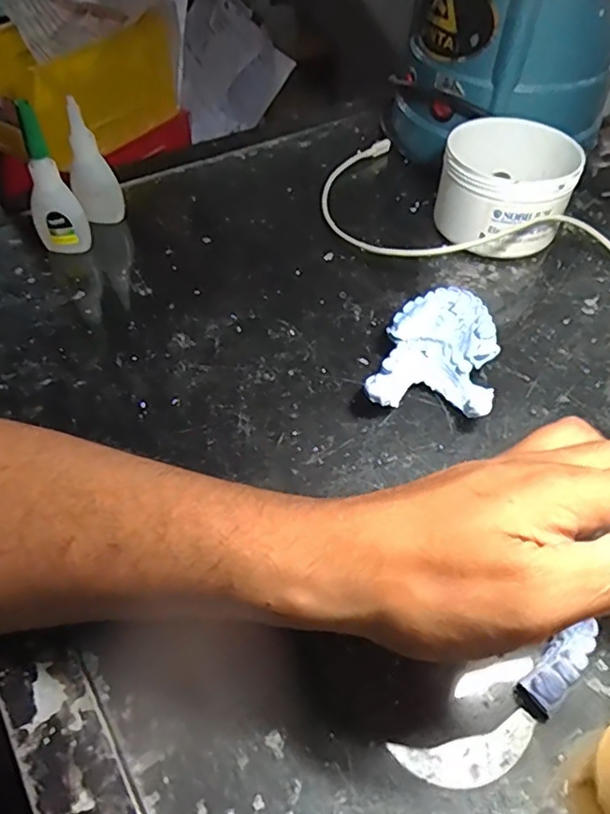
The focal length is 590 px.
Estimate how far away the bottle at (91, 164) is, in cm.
42.0
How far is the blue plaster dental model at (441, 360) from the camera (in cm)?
34.7
